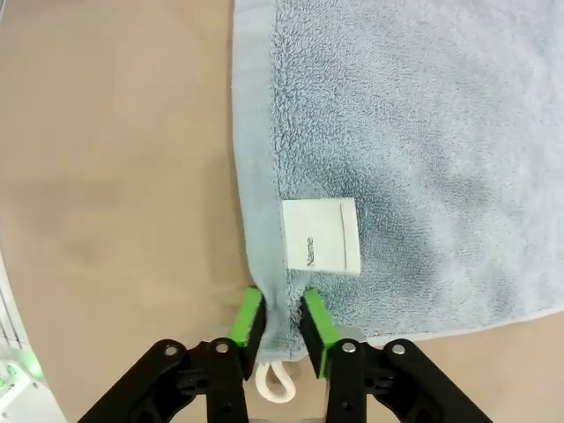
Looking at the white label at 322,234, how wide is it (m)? Somewhere near 0.032 meters.
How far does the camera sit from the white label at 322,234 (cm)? Its depth is about 13.8 centimeters.
